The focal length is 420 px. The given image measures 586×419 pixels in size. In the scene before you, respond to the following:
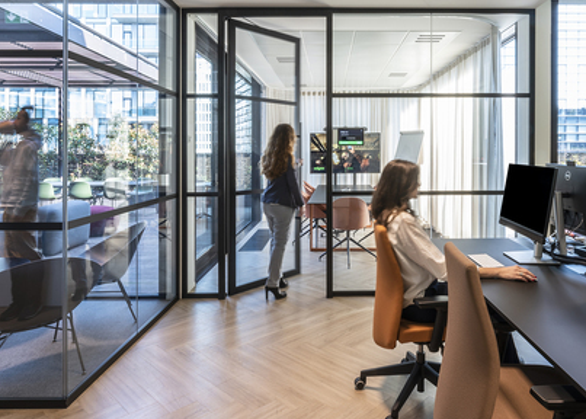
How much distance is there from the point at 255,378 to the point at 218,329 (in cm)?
88

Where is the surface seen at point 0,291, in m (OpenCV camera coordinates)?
(-1.67, 0.45, 2.67)

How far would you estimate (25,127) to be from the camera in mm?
2542

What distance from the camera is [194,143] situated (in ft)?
14.4

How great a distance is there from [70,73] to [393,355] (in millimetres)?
2858

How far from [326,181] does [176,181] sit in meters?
1.52

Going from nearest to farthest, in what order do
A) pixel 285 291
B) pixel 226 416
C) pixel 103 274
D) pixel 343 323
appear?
pixel 226 416, pixel 103 274, pixel 343 323, pixel 285 291

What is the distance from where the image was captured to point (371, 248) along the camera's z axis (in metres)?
5.52

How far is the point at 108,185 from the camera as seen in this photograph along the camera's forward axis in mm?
3064

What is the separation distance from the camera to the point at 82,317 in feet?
9.60

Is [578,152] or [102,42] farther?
[578,152]

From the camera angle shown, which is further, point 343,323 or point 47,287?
point 343,323

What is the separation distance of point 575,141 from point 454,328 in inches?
144

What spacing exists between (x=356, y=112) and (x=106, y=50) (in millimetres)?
2402

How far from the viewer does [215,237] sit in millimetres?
4524

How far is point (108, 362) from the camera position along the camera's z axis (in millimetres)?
3172

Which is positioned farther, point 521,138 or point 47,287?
point 521,138

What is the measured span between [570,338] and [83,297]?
2.74 meters

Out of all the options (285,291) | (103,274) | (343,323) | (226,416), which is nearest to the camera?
(226,416)

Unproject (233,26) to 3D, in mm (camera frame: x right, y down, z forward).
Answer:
(-600, -1881, 4212)

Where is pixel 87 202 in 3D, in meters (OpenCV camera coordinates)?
(-1.29, -0.06, 2.83)

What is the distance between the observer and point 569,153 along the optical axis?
412cm

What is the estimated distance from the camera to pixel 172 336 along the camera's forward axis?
3651mm
